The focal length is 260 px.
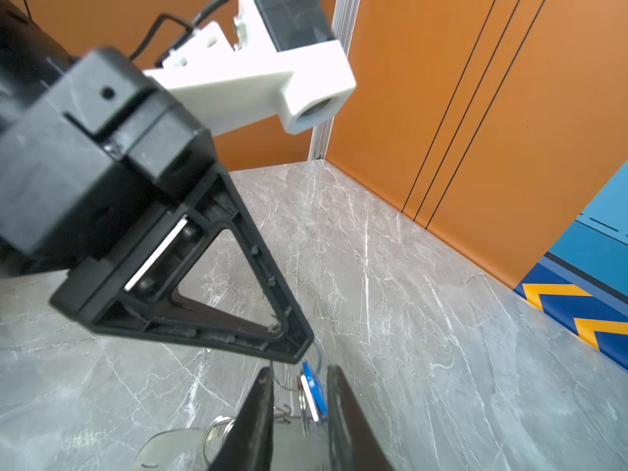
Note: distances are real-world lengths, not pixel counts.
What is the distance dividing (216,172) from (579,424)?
497mm

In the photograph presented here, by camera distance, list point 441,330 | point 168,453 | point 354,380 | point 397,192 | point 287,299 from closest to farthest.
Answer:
point 287,299 < point 168,453 < point 354,380 < point 441,330 < point 397,192

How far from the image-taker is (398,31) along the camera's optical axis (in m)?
0.597

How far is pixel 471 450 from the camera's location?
0.294 metres

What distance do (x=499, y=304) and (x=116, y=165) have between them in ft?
1.881

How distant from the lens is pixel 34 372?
0.831 feet

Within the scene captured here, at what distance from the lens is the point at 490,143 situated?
1.708 ft

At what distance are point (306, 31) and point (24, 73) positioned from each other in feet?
0.313

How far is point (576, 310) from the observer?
0.488 metres

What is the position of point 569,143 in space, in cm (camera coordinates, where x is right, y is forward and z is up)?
(40.7, 44.2, 13.8)

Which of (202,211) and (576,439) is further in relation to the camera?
(576,439)

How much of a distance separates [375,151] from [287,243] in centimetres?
39.4

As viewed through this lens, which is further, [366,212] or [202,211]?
[366,212]

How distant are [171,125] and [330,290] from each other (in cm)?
37.8

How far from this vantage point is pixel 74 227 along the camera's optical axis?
6.0 centimetres

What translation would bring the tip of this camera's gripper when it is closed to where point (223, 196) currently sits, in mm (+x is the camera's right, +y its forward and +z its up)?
(-27, 1, 61)

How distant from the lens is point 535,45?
0.440 metres

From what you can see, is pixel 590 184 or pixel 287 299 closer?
pixel 287 299

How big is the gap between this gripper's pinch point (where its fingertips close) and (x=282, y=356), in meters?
0.018

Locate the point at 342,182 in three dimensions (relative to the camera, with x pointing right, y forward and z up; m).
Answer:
(0.074, 0.728, 0.137)

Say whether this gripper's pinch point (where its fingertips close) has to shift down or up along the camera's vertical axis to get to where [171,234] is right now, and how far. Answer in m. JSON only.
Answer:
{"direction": "up", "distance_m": 0.048}

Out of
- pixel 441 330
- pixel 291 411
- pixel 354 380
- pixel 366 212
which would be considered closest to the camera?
pixel 291 411

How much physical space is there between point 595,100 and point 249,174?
634 millimetres

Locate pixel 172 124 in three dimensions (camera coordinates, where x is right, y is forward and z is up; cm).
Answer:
(-3.6, 6.4, 2.6)

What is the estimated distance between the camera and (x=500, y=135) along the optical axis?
0.507m

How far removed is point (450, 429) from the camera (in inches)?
12.04

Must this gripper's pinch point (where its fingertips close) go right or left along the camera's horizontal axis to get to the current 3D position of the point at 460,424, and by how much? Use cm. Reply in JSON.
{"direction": "right", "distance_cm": 16.9}
